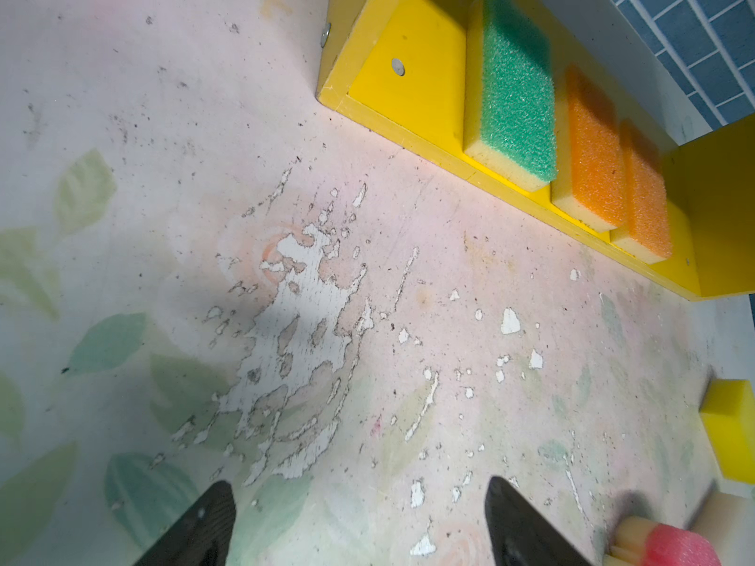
Which direction, as seen by the camera, would carry the green-topped sponge at [508, 132] toward the orange-topped sponge at [643, 237] rather than away from it: right or left? Answer: right
If the image were displayed upside down on a monitor, which of the green-topped sponge at [508, 132] or the orange-topped sponge at [643, 237] would a viewer see further up the screen? Answer: the orange-topped sponge
Sweeping across the image from its left edge, which of the green-topped sponge at [508, 132] or the orange-topped sponge at [643, 237] would the gripper draw level with first? Answer: the green-topped sponge
